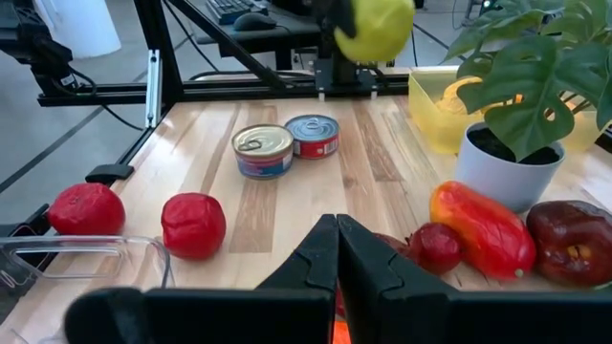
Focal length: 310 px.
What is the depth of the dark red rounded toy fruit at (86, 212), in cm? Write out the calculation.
Actual size: about 5.5 cm
Endpoints: (86, 183), (86, 234)
Size in the image = 234 - 183 = 51 px
Distance from the camera = focal length * actual size / size in the image = 310 * 5.5 / 51 = 33.4 cm
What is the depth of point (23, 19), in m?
0.555
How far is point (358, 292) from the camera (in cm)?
7.3
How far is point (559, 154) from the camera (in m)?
0.310
